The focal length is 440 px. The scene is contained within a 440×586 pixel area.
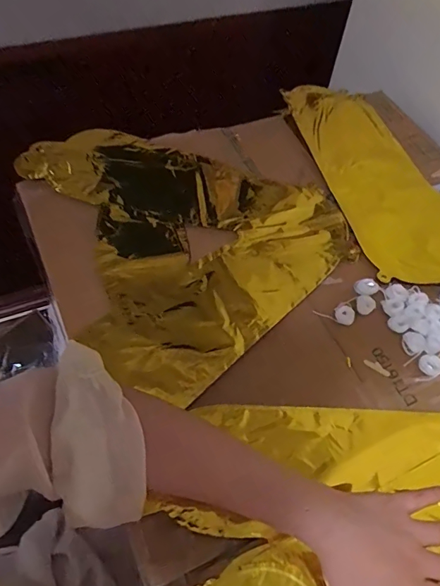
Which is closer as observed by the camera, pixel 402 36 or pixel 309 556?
pixel 309 556

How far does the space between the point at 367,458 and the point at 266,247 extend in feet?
0.794

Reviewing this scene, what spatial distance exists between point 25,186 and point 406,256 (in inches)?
18.99

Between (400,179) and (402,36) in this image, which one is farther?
(402,36)

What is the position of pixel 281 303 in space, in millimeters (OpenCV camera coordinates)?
(65, 11, 470)

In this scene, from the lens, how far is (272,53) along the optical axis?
1001mm

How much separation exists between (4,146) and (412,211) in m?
0.514

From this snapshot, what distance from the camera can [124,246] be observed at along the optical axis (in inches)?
20.00

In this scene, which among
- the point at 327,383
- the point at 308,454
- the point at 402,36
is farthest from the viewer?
the point at 402,36

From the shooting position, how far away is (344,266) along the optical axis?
502mm

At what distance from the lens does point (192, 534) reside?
1.187ft

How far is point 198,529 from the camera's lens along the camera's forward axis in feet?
1.185

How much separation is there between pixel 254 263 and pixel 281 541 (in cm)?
27.2

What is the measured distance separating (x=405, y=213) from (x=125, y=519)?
47.2cm

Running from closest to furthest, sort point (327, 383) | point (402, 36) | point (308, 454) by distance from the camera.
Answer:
point (308, 454)
point (327, 383)
point (402, 36)

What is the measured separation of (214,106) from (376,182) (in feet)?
1.956

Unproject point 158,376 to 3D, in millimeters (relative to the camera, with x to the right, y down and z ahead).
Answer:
(-59, 80, 423)

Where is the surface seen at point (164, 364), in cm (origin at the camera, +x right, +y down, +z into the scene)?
(-5.4, 6.9, 43.0)

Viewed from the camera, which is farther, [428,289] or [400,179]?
[400,179]

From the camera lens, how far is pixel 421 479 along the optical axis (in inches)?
15.51

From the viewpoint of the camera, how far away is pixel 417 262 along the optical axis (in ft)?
1.673

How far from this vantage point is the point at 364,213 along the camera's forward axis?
0.558 metres

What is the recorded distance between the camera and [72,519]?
327 millimetres
